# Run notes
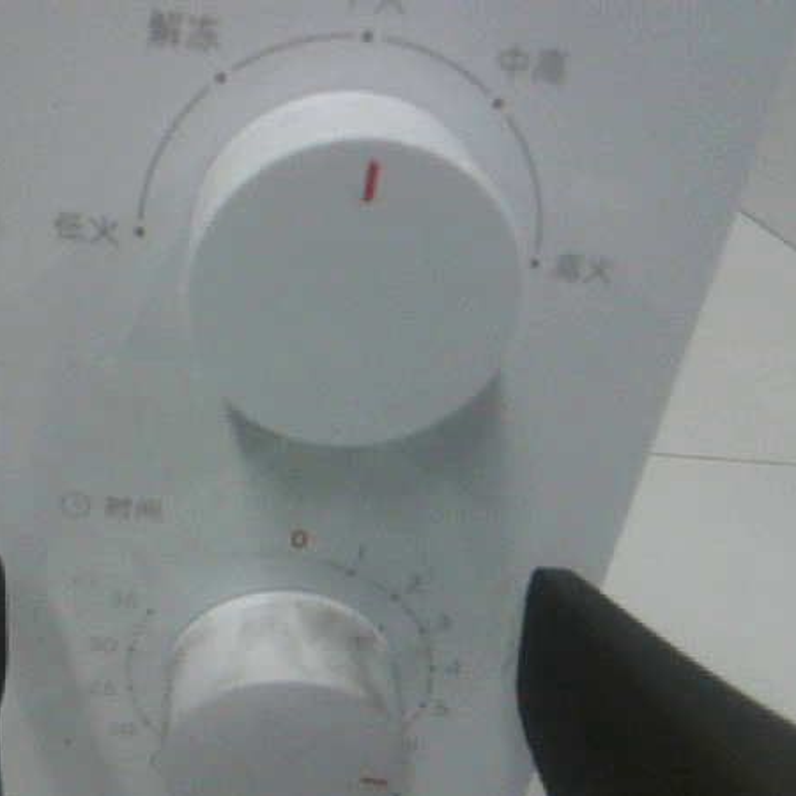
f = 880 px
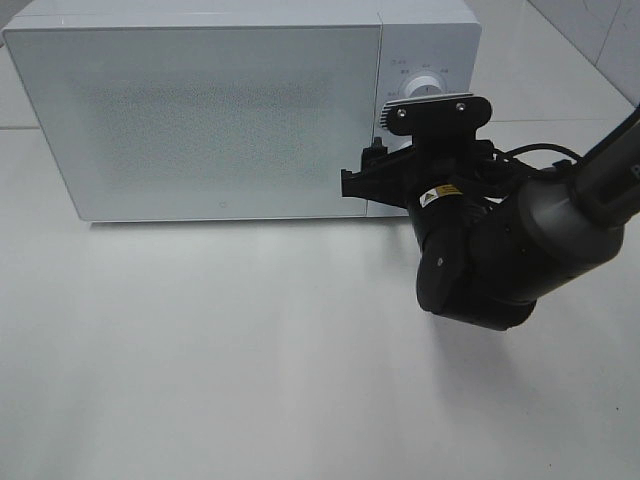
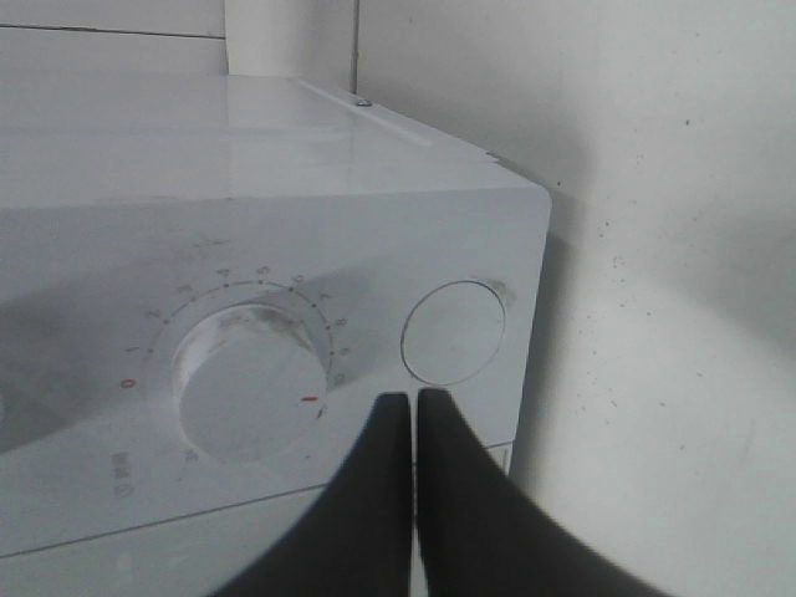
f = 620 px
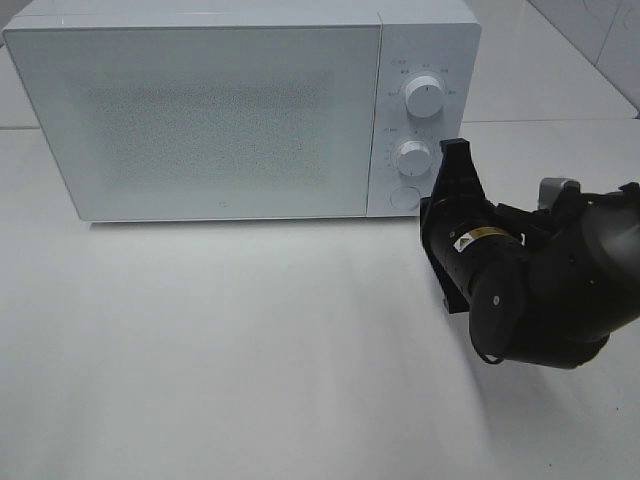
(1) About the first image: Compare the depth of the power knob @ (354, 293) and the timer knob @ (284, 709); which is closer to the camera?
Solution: the power knob
